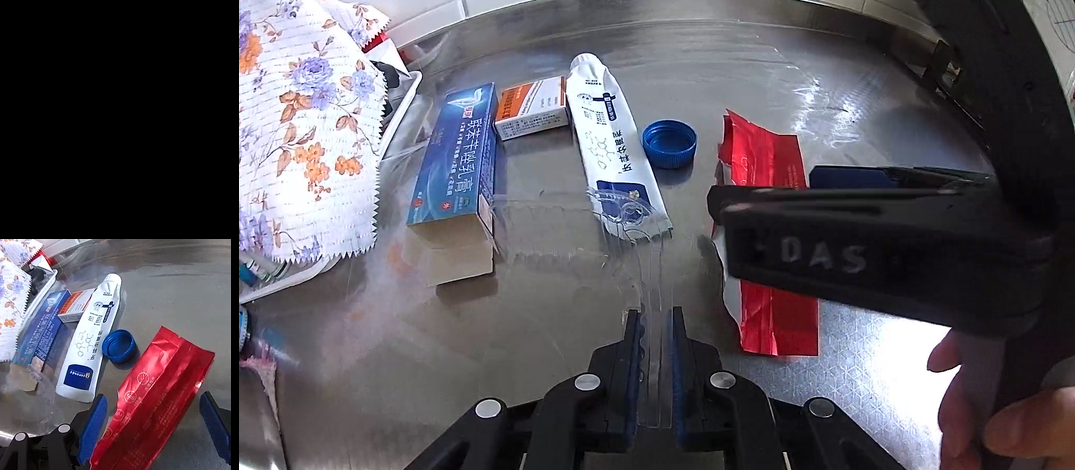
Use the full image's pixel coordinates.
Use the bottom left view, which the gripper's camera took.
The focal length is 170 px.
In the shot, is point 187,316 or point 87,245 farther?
point 87,245

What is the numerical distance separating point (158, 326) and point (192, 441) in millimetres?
113

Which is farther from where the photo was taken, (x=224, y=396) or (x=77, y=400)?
(x=77, y=400)

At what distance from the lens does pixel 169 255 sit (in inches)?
9.22

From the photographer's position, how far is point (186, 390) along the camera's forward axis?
11.2cm

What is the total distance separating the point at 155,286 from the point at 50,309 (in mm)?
148

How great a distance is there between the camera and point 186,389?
11.2 centimetres

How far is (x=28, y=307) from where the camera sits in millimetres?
276

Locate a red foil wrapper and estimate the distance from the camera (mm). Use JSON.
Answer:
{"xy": [155, 412], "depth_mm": 113}

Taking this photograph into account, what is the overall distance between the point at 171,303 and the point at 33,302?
25.7 cm

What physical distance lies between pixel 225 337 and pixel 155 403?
89 mm

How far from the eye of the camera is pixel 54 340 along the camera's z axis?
21.9 cm

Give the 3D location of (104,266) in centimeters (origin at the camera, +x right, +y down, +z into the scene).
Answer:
(-3.0, -16.8, 28.9)

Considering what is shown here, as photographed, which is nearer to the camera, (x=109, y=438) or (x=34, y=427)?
(x=109, y=438)

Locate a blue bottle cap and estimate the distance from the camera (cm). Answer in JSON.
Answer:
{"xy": [120, 345], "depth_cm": 15.8}

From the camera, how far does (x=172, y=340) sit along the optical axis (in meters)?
0.130

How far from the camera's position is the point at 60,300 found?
0.730 ft

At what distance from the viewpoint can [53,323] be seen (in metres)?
0.213

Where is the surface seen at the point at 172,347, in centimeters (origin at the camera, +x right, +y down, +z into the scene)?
(4.6, -0.6, 12.8)
